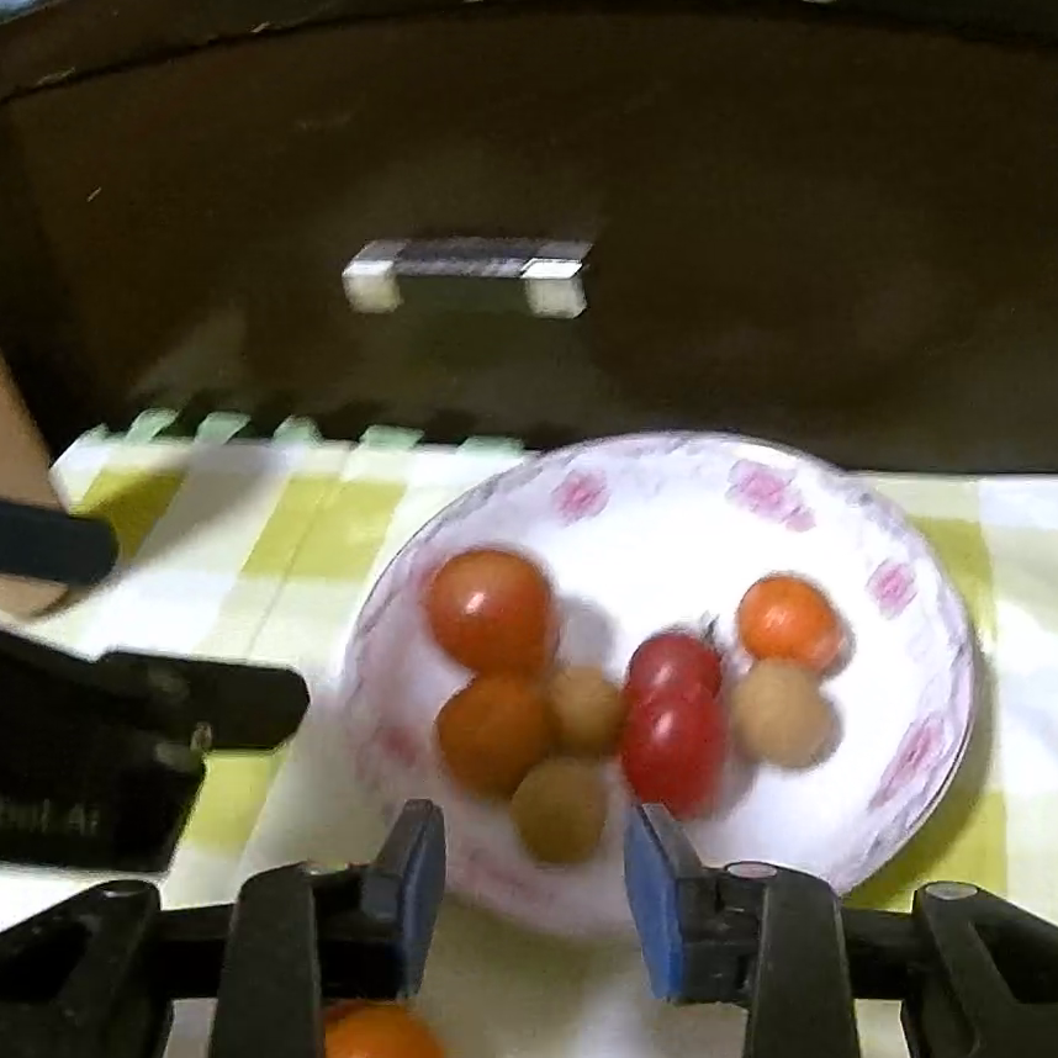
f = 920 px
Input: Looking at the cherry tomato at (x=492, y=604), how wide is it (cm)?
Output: Around 3.9 cm.
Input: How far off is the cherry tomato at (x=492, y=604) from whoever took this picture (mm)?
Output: Around 263 mm.
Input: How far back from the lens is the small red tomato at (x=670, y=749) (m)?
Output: Around 0.235 m.
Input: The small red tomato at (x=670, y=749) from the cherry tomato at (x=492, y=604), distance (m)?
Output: Around 0.067 m.
